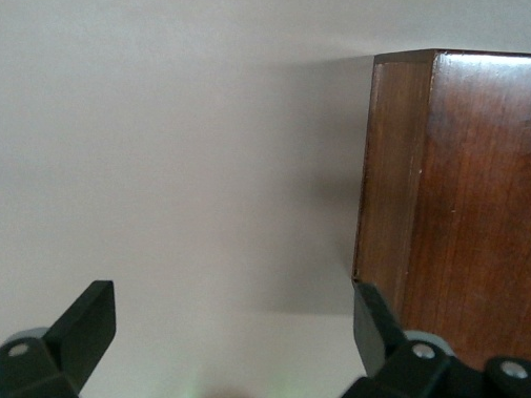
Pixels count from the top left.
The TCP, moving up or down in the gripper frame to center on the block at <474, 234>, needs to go 40 millimeters down.
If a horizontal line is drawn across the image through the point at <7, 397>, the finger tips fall above it.
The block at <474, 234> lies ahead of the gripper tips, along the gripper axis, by 229 millimeters.
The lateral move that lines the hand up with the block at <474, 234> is 220 millimeters right.
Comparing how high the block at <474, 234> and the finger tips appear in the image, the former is higher.
